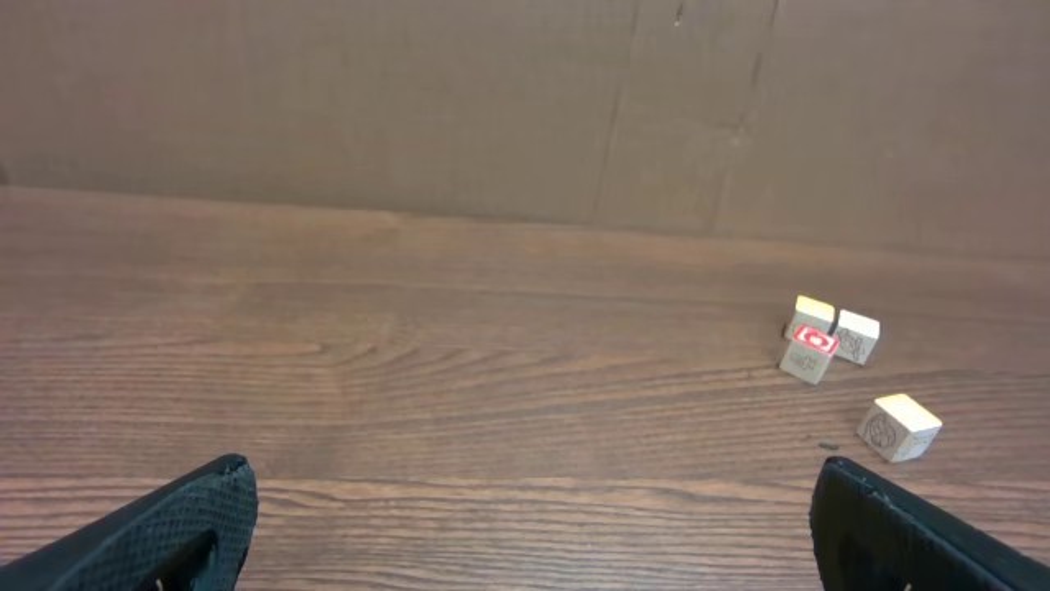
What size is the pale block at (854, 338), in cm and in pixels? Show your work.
True size ≈ 3.7 cm
Endpoints: (848, 358), (862, 316)
Size in pixels = √((862 - 848)² + (358 - 316)²) = 44 px
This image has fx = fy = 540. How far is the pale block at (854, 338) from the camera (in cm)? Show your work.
Distance = focal length · true size / size in pixels = 540 · 3.7 / 44 = 45.4 cm
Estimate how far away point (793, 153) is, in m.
0.612
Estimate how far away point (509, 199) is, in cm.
61.4
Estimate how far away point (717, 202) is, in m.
0.634
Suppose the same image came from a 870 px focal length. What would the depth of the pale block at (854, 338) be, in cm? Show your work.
Distance = focal length · true size / size in pixels = 870 · 3.7 / 44 = 73.2 cm
